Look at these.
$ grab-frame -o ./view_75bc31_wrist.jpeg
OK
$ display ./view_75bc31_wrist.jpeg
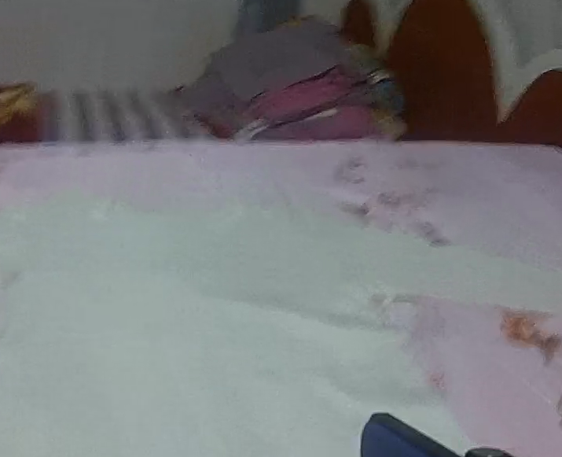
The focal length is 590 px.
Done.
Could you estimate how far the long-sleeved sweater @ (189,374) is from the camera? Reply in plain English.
Seen from the camera, the long-sleeved sweater @ (189,374) lies at a depth of 17.2 inches.

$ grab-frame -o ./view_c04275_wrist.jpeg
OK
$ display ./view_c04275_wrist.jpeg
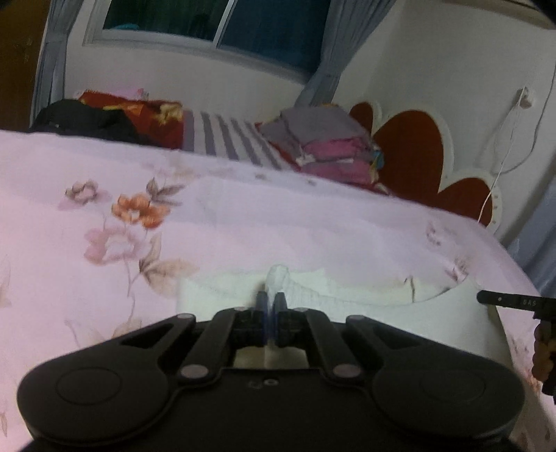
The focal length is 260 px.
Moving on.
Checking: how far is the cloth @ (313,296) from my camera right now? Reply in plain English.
From where the picture was taken, the cloth @ (313,296) is about 8.6 inches away.

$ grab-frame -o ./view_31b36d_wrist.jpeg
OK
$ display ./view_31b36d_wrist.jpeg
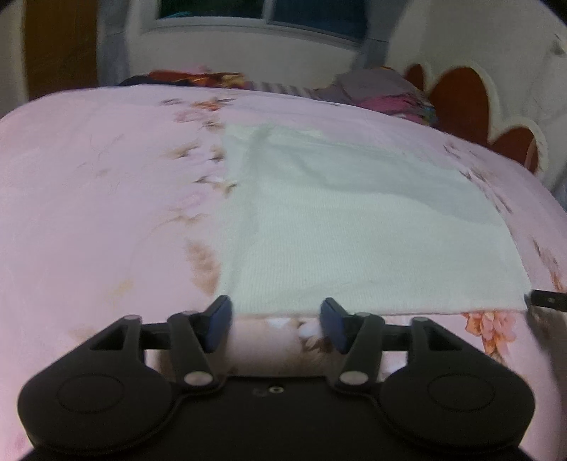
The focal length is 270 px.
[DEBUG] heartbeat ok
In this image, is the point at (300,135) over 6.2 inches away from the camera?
yes

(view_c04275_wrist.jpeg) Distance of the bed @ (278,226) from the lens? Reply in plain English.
Relative to the camera, the bed @ (278,226) sits at a depth of 11.7 inches.

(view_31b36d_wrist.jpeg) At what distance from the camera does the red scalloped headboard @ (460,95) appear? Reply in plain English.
The image puts the red scalloped headboard @ (460,95) at a depth of 43.8 inches.

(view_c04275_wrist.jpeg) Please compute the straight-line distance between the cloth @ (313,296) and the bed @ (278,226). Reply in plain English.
A straight line from the cloth @ (313,296) to the bed @ (278,226) would be 4.1 inches long.

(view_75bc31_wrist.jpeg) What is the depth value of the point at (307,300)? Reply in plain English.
The image puts the point at (307,300) at a depth of 22.2 inches.

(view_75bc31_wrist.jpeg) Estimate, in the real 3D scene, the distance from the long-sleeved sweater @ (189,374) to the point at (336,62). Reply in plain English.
The real-world distance between the long-sleeved sweater @ (189,374) and the point at (336,62) is approximately 61.0 inches.

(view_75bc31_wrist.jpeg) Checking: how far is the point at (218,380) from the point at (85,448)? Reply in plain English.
The point at (218,380) and the point at (85,448) are 4.8 inches apart.

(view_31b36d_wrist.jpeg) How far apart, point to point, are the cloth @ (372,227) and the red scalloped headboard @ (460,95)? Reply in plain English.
The cloth @ (372,227) and the red scalloped headboard @ (460,95) are 61.7 inches apart.

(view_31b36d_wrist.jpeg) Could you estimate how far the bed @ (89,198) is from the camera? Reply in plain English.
Relative to the camera, the bed @ (89,198) sits at a depth of 7.9 inches.

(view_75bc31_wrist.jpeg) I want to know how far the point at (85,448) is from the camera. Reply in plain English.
The depth at the point at (85,448) is 13.6 inches.

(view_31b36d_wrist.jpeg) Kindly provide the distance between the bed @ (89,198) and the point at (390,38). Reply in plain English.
The vector from the bed @ (89,198) to the point at (390,38) has a length of 84.9 inches.

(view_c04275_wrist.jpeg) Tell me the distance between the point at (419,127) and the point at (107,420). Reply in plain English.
The real-world distance between the point at (419,127) and the point at (107,420) is approximately 65.4 inches.

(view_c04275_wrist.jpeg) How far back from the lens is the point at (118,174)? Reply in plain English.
The depth of the point at (118,174) is 9.9 inches.

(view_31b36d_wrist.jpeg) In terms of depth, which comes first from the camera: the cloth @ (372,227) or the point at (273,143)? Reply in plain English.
Of the cloth @ (372,227) and the point at (273,143), the one in front from the camera's view is the cloth @ (372,227).

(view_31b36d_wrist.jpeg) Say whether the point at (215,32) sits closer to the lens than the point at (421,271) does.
no

